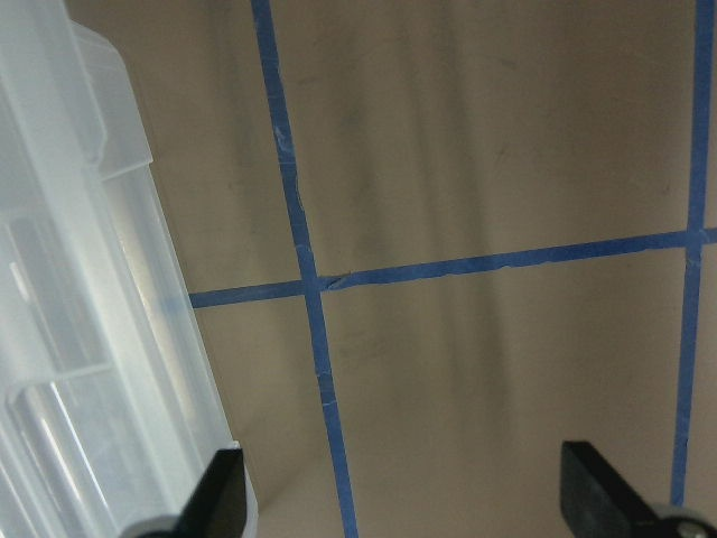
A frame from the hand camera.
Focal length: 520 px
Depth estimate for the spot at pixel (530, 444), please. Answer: Maybe 0.360 m.
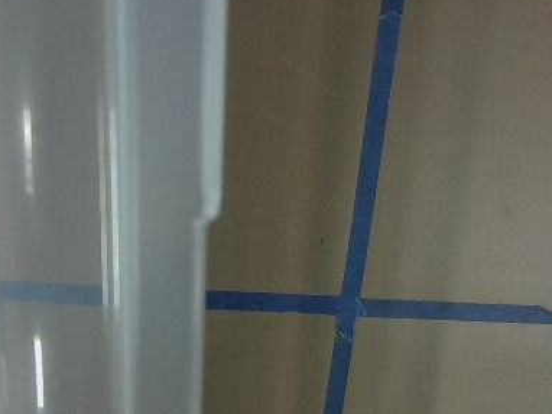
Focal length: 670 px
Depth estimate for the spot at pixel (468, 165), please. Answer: Maybe 0.318 m.
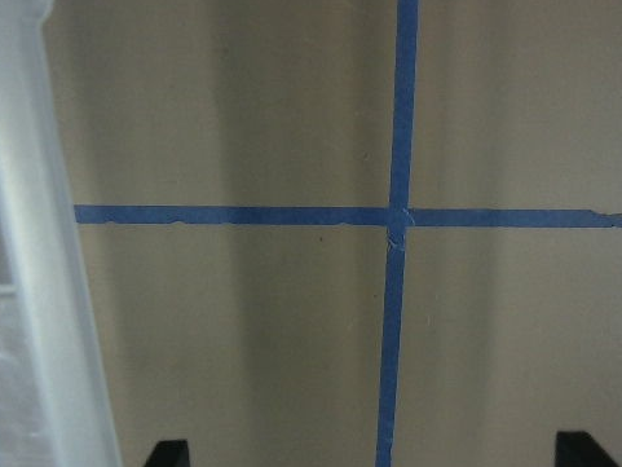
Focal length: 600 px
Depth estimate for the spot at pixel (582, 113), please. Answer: Maybe 0.294 m.
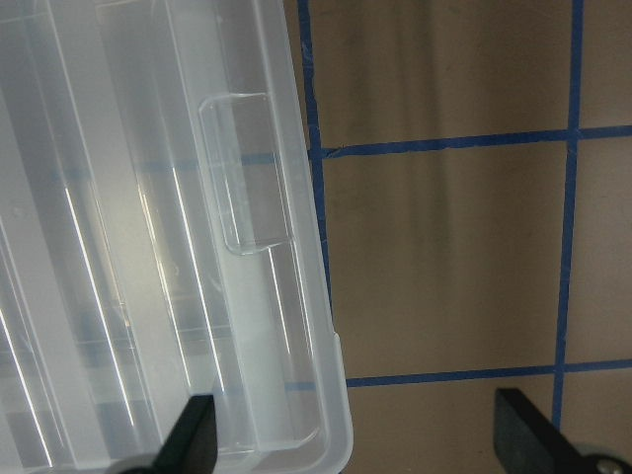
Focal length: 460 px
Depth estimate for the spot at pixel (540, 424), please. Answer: Maybe 0.122 m.
